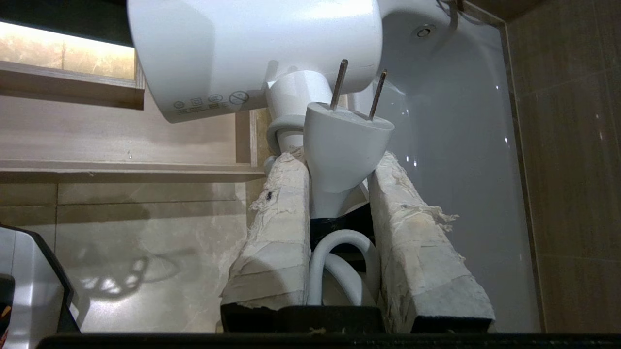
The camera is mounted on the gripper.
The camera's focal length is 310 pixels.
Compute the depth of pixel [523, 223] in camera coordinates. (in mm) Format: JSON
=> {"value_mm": 1088}
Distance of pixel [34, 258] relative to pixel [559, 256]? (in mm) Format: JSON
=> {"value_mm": 1500}
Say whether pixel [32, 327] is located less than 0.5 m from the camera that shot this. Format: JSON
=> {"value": false}
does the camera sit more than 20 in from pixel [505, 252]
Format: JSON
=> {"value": true}
